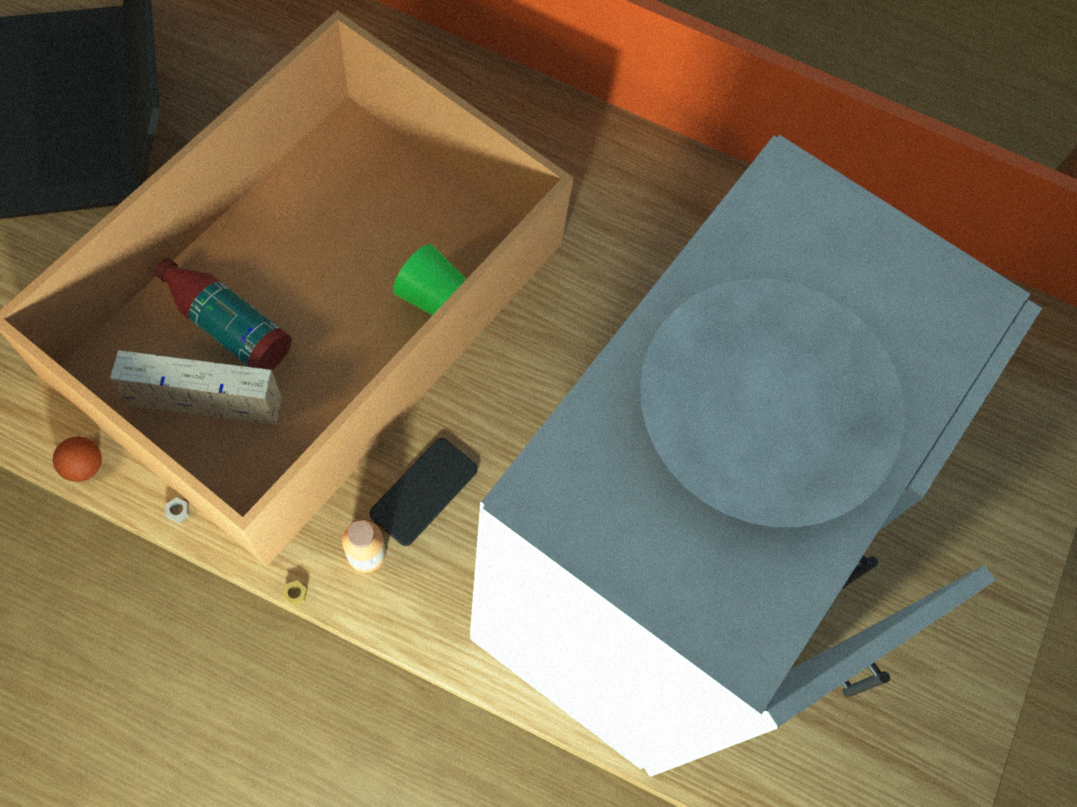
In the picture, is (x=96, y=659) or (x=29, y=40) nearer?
(x=29, y=40)

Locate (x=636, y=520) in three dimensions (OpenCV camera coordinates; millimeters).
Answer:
(75, 90, 868)

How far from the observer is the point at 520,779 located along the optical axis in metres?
1.935

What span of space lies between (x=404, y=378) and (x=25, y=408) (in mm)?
503

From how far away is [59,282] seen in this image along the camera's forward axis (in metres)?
1.370

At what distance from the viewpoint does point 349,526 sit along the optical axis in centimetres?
136.1

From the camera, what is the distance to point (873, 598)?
1449 millimetres

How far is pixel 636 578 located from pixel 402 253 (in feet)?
2.777

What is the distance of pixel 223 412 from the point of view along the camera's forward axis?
1451 millimetres

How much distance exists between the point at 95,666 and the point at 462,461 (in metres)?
0.904

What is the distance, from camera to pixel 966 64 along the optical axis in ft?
8.418

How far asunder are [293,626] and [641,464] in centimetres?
127.7

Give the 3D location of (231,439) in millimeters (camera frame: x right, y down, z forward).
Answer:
(-396, 47, 1464)

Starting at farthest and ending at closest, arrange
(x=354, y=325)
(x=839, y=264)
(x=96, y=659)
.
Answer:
(x=96, y=659) > (x=354, y=325) > (x=839, y=264)

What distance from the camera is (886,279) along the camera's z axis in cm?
96.2

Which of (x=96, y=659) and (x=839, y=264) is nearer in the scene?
(x=839, y=264)

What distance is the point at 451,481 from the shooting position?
145.9 cm
